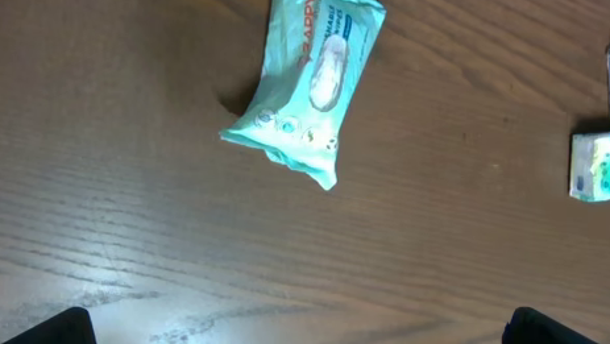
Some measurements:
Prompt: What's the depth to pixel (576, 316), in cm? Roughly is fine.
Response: ~38 cm

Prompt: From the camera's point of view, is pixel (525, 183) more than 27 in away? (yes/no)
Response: no

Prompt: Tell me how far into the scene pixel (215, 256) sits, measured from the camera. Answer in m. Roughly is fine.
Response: ~0.28 m

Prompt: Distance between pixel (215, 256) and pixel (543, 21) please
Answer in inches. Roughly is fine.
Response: ~12 in

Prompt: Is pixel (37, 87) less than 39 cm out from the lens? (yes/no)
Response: yes

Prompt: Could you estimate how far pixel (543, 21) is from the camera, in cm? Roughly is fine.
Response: ~33 cm

